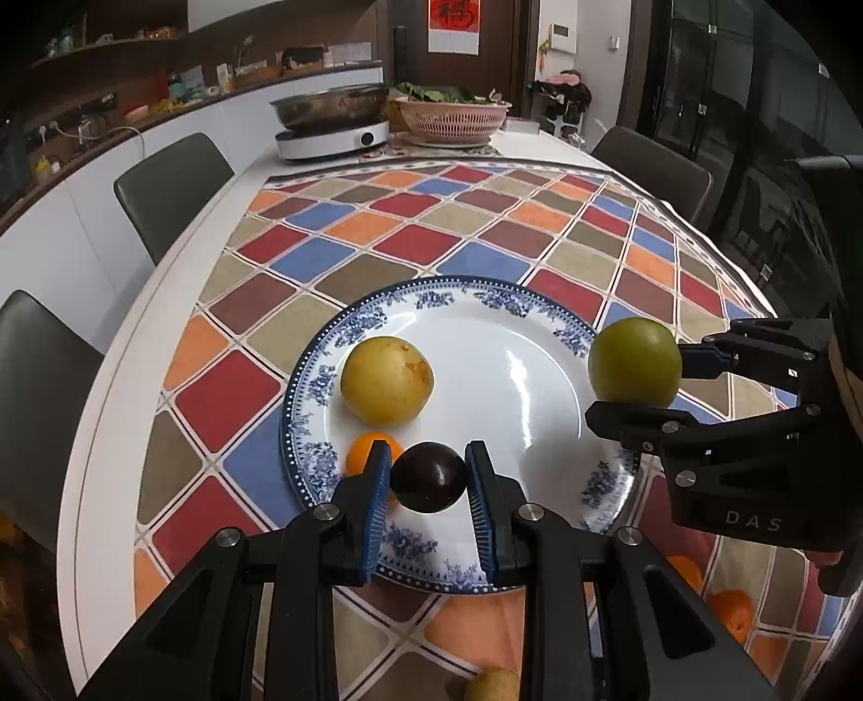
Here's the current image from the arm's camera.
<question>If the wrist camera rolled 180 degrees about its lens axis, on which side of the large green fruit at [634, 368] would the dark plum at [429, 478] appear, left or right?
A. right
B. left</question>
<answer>A</answer>
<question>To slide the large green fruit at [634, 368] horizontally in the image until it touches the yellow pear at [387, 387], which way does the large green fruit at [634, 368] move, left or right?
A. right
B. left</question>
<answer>B</answer>
